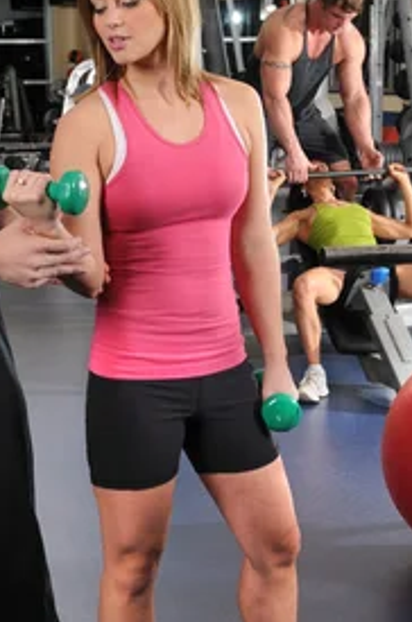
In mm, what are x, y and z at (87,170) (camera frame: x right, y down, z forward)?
(-131, -154, 1613)

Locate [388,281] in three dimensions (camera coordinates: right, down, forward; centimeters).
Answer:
(52, -8, 416)

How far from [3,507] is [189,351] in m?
0.29

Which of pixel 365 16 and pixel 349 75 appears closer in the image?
pixel 349 75

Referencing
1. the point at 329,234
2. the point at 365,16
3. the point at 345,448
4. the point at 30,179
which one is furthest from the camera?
the point at 365,16

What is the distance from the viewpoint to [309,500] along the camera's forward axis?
3.11m

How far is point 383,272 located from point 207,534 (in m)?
1.35

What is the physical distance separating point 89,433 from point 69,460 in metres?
1.73

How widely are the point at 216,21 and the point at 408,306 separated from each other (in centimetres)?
291

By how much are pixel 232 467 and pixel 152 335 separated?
190 mm

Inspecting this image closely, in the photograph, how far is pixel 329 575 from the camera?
8.68 ft

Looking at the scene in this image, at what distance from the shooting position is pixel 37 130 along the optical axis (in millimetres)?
13626

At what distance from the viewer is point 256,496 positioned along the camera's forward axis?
175 cm

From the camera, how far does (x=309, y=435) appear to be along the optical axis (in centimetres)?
368

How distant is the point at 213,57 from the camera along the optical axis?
25.5ft

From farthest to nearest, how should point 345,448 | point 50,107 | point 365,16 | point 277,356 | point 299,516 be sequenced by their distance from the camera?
point 50,107 → point 365,16 → point 345,448 → point 299,516 → point 277,356

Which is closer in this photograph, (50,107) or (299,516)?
(299,516)

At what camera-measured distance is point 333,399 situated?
4087 mm

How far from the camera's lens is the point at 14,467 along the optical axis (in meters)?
1.71

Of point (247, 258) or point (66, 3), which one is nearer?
point (247, 258)

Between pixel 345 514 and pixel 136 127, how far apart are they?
156 cm

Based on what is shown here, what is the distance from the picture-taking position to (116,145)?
162cm

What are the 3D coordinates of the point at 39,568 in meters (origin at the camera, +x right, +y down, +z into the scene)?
(-0.20, 0.31, 1.75)
